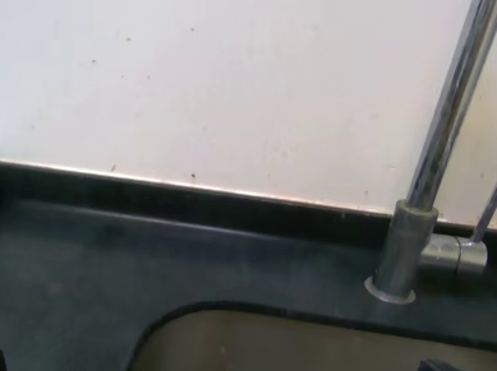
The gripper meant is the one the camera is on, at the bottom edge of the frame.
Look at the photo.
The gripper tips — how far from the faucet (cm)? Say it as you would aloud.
thirty-three centimetres

